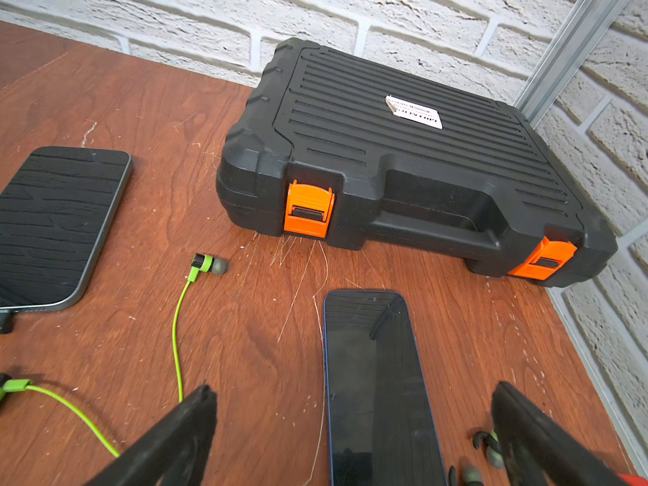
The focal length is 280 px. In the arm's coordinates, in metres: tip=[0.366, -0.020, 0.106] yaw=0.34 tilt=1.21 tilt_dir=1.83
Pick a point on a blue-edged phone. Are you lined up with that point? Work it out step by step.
Blue-edged phone: at (375, 384)
Going straight down, the gripper lands at: (320, 445)
Gap right in the picture ≈ 0.034 m
Gap up in the picture ≈ 0.034 m
Picture right, in the arm's axes = (cos(yaw), sin(yaw)) = (cos(0.34), sin(0.34)) = (0.943, 0.333)
Picture up, in the arm's axes = (-sin(yaw), cos(yaw)) = (-0.333, 0.943)
Move = gap right × picture right + gap up × picture up = 0.034 × (0.943, 0.333) + 0.034 × (-0.333, 0.943) = (0.021, 0.043) m
Target = tip + move = (0.366, -0.020) + (0.021, 0.043) = (0.387, 0.023) m
Distance to move = √(0.021² + 0.043²) = 0.048 m
Lined up (within 0.02 m)? 0.048 ≥ 0.02, so no
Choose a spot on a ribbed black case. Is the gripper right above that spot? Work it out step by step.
Ribbed black case: at (400, 149)
Going straight down, the gripper lands at: (320, 445)
Gap right in the picture ≈ 0.041 m
Gap up in the picture ≈ 0.193 m
Picture right, in the arm's axes = (cos(yaw), sin(yaw)) = (cos(0.34), sin(0.34)) = (0.943, 0.333)
Picture up, in the arm's axes = (-sin(yaw), cos(yaw)) = (-0.333, 0.943)
Move = gap right × picture right + gap up × picture up = 0.041 × (0.943, 0.333) + 0.193 × (-0.333, 0.943) = (-0.026, 0.196) m
Target = tip + move = (0.366, -0.020) + (-0.026, 0.196) = (0.340, 0.176) m
Distance to move = √((-0.026)² + 0.196²) = 0.198 m
Lined up (within 0.02 m)? 0.198 ≥ 0.02, so no
